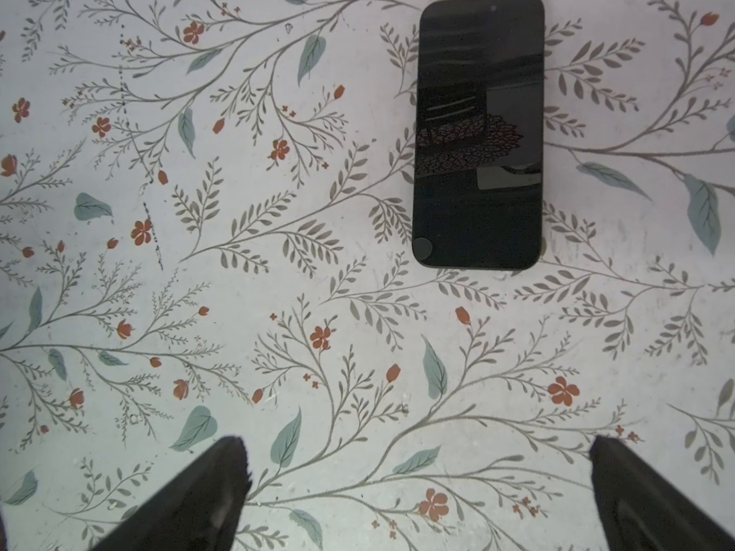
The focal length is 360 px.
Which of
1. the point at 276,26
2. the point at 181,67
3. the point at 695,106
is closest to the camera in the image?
the point at 695,106

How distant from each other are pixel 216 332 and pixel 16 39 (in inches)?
10.91

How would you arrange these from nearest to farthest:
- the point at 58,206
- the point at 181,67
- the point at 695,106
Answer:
the point at 695,106, the point at 181,67, the point at 58,206

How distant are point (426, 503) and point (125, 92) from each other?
32.5cm

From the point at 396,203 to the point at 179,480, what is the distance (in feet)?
0.541

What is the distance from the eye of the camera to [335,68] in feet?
0.764

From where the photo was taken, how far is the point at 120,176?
0.909ft

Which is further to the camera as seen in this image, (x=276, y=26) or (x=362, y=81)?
(x=276, y=26)

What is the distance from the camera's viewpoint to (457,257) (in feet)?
0.649

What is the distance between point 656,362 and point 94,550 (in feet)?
0.721

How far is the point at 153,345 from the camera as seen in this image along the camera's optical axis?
26.1 centimetres

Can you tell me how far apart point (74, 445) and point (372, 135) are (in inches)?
10.75

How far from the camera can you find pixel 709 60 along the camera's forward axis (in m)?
0.167

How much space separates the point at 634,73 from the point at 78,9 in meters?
0.394

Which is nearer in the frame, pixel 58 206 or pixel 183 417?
pixel 183 417

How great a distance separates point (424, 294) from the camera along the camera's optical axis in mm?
210

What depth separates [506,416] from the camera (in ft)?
0.634

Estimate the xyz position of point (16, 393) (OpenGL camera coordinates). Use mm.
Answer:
(-237, -74, -292)

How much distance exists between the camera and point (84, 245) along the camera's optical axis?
11.12 inches

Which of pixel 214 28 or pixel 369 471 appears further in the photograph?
pixel 214 28

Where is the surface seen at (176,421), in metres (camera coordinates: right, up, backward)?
(-0.117, -0.085, -0.254)

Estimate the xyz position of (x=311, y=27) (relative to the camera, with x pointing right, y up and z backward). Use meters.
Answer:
(-0.036, 0.154, -0.240)

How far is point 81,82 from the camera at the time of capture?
293 millimetres
